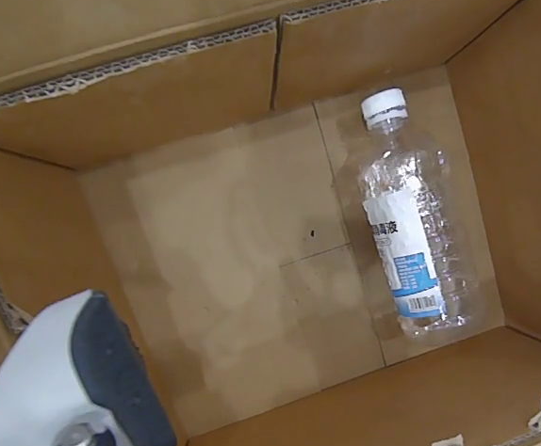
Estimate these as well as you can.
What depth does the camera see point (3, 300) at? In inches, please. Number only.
8.1
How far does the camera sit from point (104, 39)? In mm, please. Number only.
197
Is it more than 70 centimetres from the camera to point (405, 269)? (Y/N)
N
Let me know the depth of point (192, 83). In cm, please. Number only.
24.7
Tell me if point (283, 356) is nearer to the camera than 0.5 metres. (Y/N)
Y
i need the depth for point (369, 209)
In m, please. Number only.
0.320
